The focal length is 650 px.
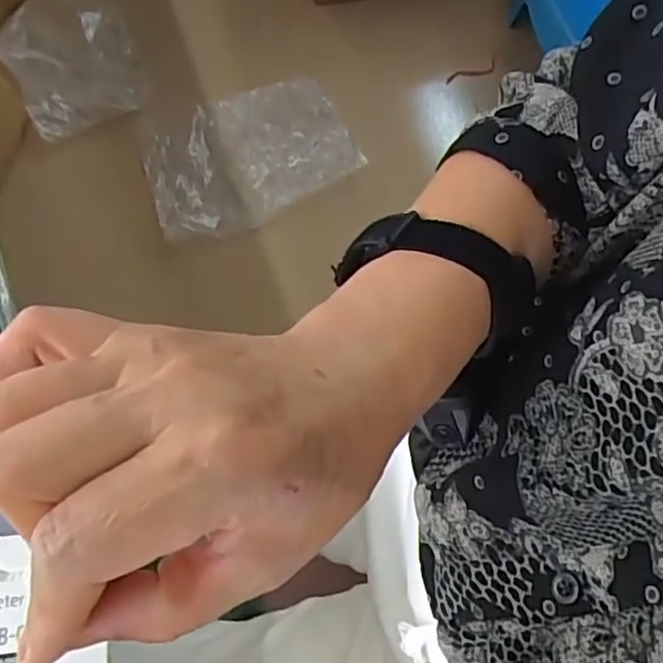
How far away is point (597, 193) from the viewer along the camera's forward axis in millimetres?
288

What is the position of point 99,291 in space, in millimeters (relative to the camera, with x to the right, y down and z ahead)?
(-487, -84, 1372)

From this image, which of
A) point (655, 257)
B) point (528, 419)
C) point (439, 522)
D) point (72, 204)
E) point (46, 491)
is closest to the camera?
point (46, 491)

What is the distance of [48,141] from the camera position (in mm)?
1228

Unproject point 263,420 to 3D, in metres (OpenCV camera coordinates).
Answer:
(-0.017, 0.023, 0.167)

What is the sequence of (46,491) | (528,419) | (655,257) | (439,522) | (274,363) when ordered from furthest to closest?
(439,522)
(528,419)
(655,257)
(274,363)
(46,491)

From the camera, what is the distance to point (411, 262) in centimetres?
25.3

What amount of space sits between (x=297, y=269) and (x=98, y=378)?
3.331ft

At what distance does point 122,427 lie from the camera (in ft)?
0.522

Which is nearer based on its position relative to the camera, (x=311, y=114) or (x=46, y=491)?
(x=46, y=491)

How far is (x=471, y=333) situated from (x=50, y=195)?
120.9cm

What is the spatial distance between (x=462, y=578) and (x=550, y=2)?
1.216 metres

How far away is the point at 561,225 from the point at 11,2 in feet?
4.493

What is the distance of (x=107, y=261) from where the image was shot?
4.436 ft

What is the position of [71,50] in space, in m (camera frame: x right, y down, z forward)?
(-0.507, -0.548, 1.276)

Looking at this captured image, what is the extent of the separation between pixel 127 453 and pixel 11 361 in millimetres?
56

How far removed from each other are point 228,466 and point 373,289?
4.18 inches

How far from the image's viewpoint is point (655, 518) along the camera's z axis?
230 millimetres

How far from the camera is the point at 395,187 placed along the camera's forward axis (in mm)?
1174

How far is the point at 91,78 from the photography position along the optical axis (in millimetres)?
1257

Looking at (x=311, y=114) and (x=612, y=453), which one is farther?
(x=311, y=114)

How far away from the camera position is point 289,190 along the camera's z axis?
3.855ft
